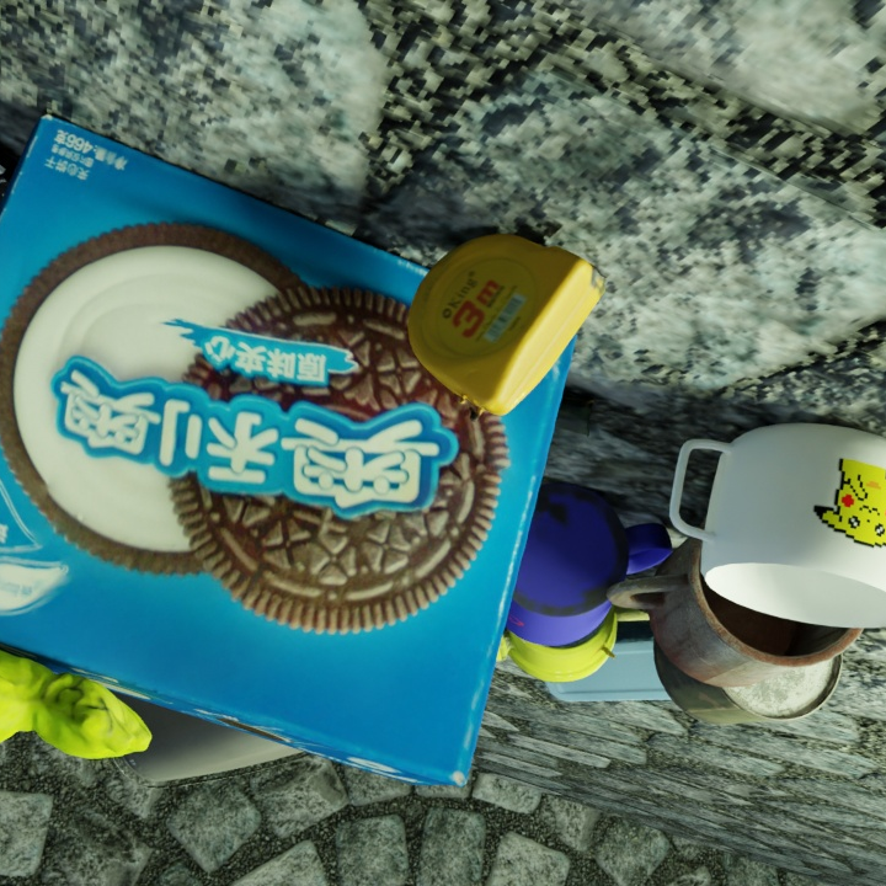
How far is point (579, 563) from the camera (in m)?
0.638
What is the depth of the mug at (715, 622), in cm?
60.2
